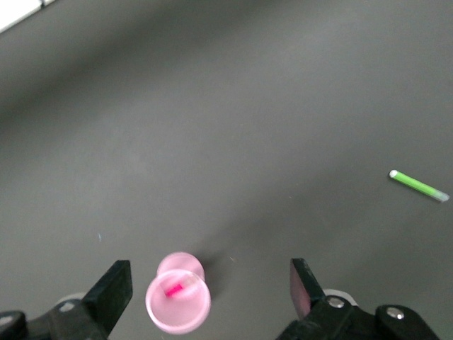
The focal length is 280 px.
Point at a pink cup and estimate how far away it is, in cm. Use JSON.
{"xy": [178, 297], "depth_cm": 47.0}
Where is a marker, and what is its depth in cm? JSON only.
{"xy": [415, 184], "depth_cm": 53.6}
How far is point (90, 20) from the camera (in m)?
0.47
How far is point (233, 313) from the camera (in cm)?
50.4
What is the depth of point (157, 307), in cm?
41.2
